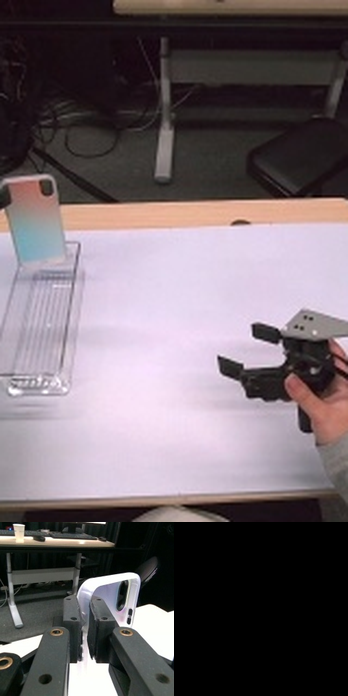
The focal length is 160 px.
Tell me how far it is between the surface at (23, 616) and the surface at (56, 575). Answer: 0.58 m
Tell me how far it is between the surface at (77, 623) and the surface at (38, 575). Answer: 1.66 m
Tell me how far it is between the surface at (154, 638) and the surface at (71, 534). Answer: 1.36 m
